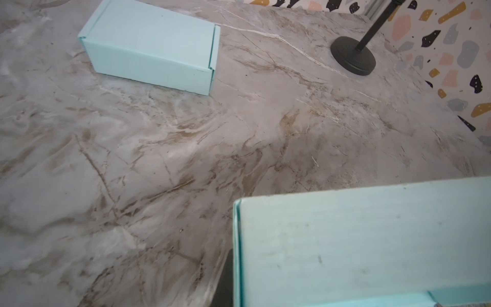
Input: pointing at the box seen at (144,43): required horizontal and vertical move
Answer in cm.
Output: Left 12.1cm and up 11.5cm
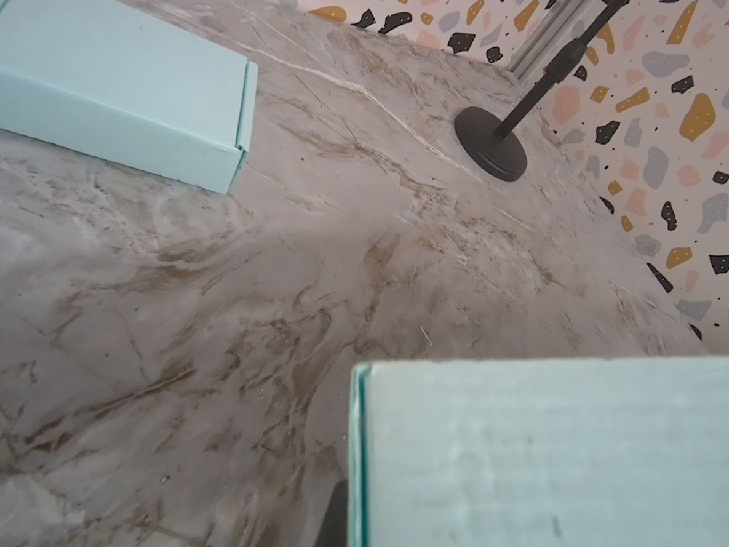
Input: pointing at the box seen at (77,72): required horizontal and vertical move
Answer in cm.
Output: Left 16.9cm and up 7.5cm
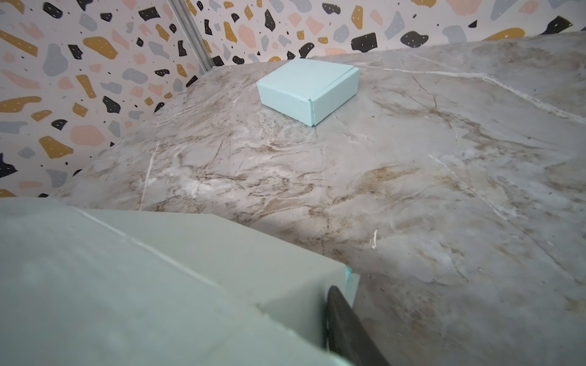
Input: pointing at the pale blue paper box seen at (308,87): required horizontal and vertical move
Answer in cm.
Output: Right 3.5cm and up 6.5cm
